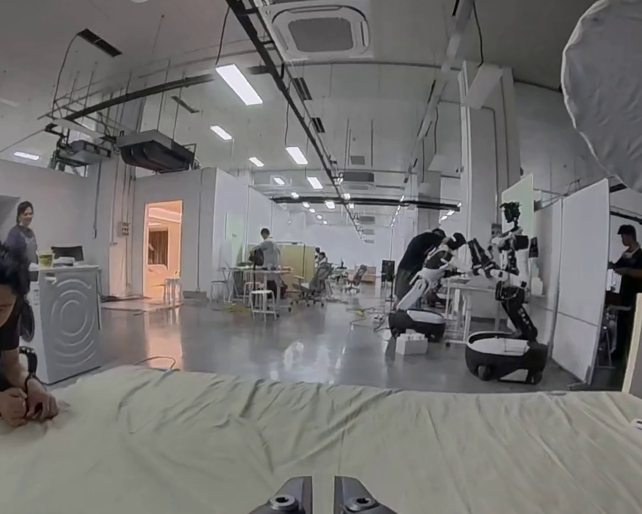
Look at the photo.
Input: Report the depth value at pixel (499, 272).
(A) 2.50 metres
(B) 8.18 metres
(C) 4.52 metres
Output: (A)
Input: Report the depth value at pixel (601, 184).
(A) 2.22 metres
(B) 9.57 metres
(C) 4.61 metres
(D) 19.89 metres
Output: (A)
Input: Report the depth value at pixel (376, 156).
(A) 13.52 metres
(B) 8.06 metres
(C) 22.67 metres
Output: (B)
Input: Report the depth value at pixel (419, 448).
(A) 0.62 metres
(B) 0.30 metres
Output: (A)
Input: Report the depth value at pixel (561, 422).
(A) 0.31 metres
(B) 0.47 metres
(C) 0.71 metres
Output: (C)
Input: Report the depth value at pixel (169, 185).
(A) 15.29 metres
(B) 7.28 metres
(C) 1.65 metres
(D) 3.47 metres
Output: (B)
Input: How far back from the lens is pixel (506, 234)?
(A) 2.64 metres
(B) 4.24 metres
Output: (A)
Input: Give me the direct distance from pixel (561, 422) to pixel (499, 272).
(A) 1.35 metres
(B) 2.87 metres
(C) 1.97 metres
Output: (C)
